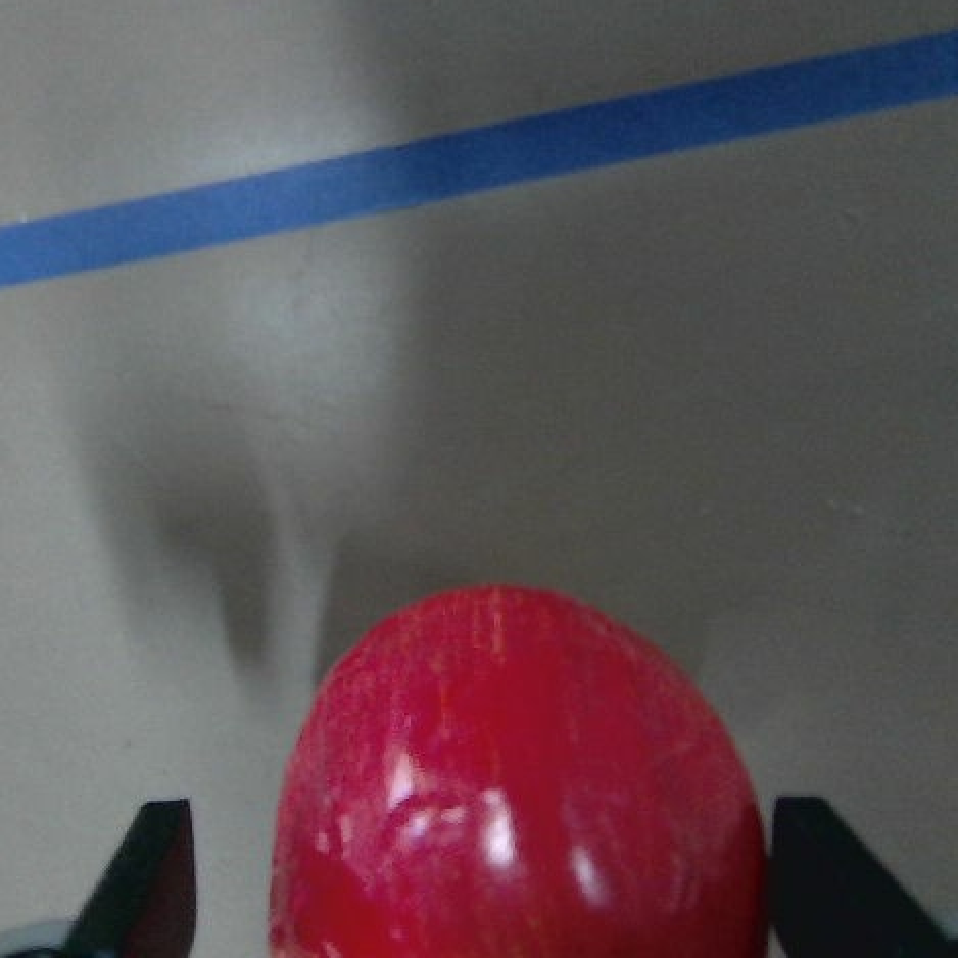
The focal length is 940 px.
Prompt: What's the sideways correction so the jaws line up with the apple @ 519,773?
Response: right 2 millimetres

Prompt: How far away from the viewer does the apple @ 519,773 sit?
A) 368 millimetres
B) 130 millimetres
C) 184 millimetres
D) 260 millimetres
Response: B

